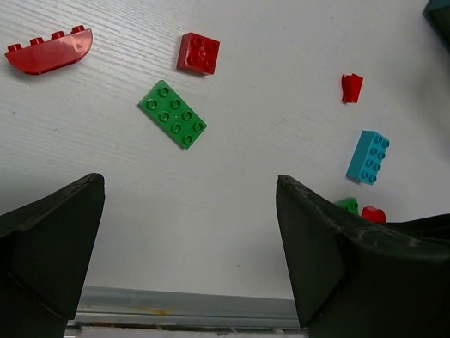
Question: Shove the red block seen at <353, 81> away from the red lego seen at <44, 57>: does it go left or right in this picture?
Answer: right

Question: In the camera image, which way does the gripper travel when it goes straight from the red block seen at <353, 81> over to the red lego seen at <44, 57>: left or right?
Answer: left

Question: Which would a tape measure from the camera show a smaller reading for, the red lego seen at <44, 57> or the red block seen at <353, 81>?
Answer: the red lego

